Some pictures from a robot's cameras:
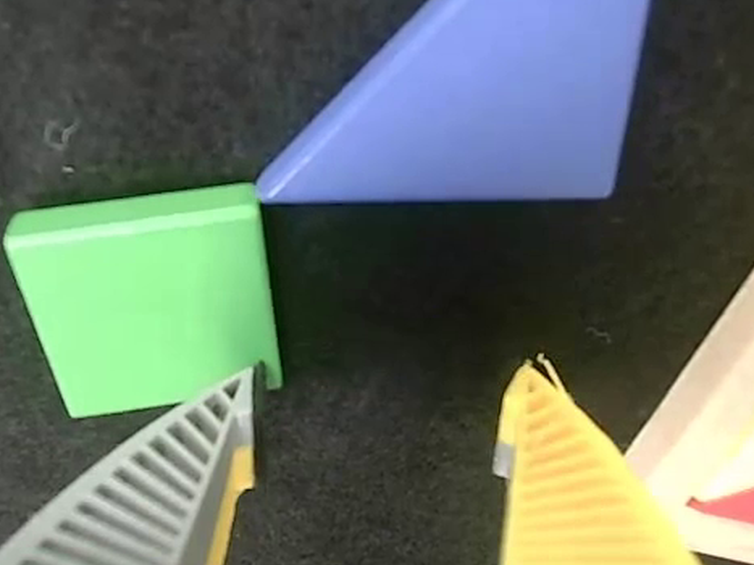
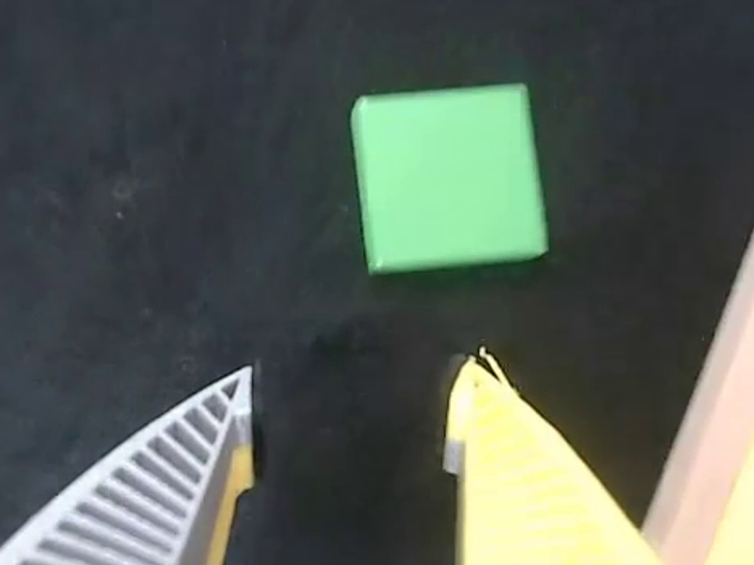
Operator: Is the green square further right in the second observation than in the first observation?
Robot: Yes.
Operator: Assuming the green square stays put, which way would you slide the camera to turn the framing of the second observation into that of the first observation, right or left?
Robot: Right.
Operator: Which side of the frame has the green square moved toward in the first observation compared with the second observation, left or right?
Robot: Left.
